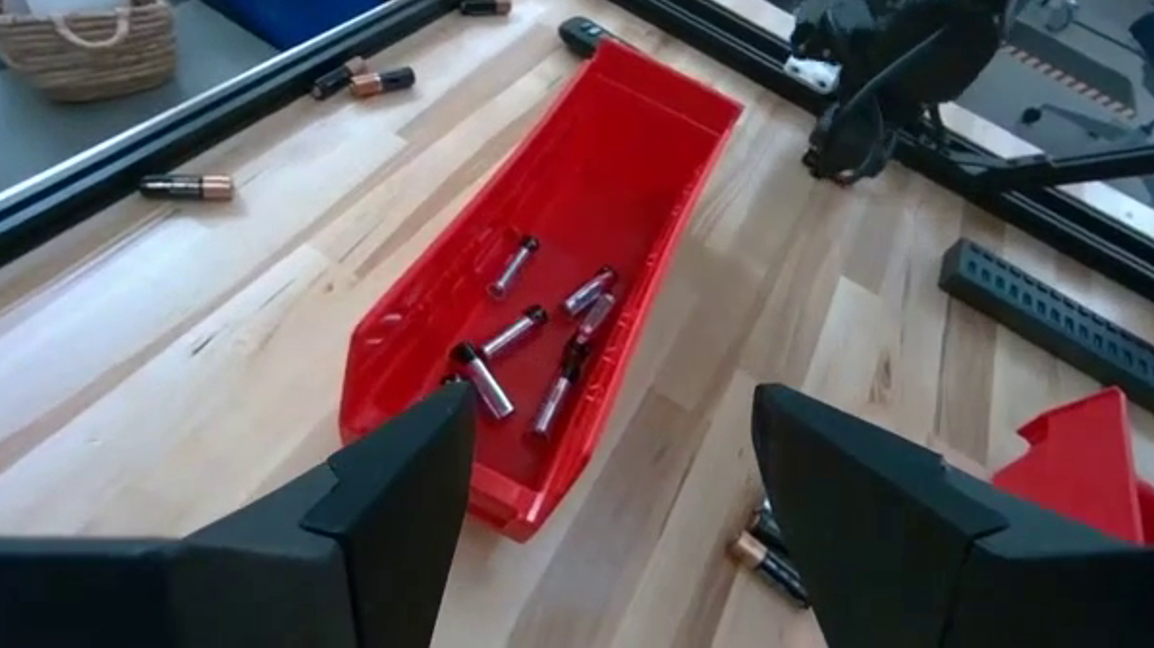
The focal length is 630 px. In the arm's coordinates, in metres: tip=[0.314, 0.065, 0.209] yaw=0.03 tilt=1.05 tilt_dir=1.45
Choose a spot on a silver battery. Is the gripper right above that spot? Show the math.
Silver battery: pixel (593, 288)
Spot straight below the gripper: below the image
Gap right in the image ~ 0.055 m
Gap up in the image ~ 0.203 m
Image right, in the arm's axes = (cos(yaw), sin(yaw)) = (cos(0.03), sin(0.03)) = (1.000, 0.030)
Image up, in the arm's axes = (-sin(yaw), cos(yaw)) = (-0.030, 1.000)
Move = gap right * image right + gap up * image up = 0.055 * (1.000, 0.030) + 0.203 * (-0.030, 1.000) = (0.049, 0.205) m
New position = tip + move = (0.314, 0.065) + (0.049, 0.205) = (0.363, 0.270) m
Distance to move = sqrt(0.049**2 + 0.205**2) = 0.211 m
Lined up (within 0.02 m)? 0.211 >= 0.02, so no
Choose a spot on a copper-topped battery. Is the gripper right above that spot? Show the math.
Copper-topped battery: pixel (172, 186)
Spot straight below the gripper: below the image
Gap right in the image ~ -0.202 m
Gap up in the image ~ 0.232 m
Image right, in the arm's axes = (cos(yaw), sin(yaw)) = (cos(0.03), sin(0.03)) = (1.000, 0.030)
Image up, in the arm's axes = (-sin(yaw), cos(yaw)) = (-0.030, 1.000)
Move = gap right * image right + gap up * image up = -0.202 * (1.000, 0.030) + 0.232 * (-0.030, 1.000) = (-0.209, 0.226) m
New position = tip + move = (0.314, 0.065) + (-0.209, 0.226) = (0.105, 0.291) m
Distance to move = sqrt((-0.209)**2 + 0.226**2) = 0.308 m
Lined up (within 0.02 m)? 0.308 >= 0.02, so no
